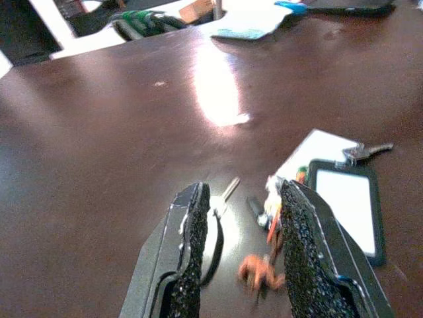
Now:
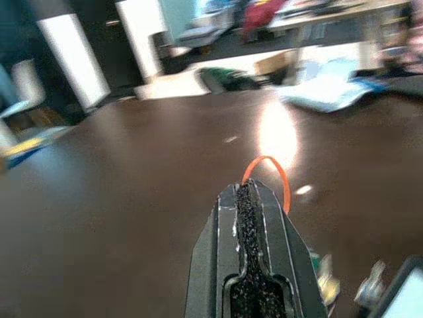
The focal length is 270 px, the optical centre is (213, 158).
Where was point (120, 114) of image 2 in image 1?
[30, 76]
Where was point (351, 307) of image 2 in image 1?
hidden
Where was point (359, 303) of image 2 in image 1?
hidden
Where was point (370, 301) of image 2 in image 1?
hidden
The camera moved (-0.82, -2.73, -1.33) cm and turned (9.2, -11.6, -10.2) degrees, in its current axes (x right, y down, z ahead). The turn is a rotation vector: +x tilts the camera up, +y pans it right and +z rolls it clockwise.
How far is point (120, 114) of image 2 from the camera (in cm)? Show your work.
Match in image 1: (30, 76)
Lens distortion: small
With the camera's turn undone = (30, 76) rotated by (-9.2, 11.6, 10.2) degrees = (117, 105)
Parallax in y = 105 - 114 = -9 px, too small to triangulate
Estimated depth ~ 87.2 cm
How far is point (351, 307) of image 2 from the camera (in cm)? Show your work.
Match in image 1: hidden, so can't triangulate
Estimated depth ~ 23.0 cm
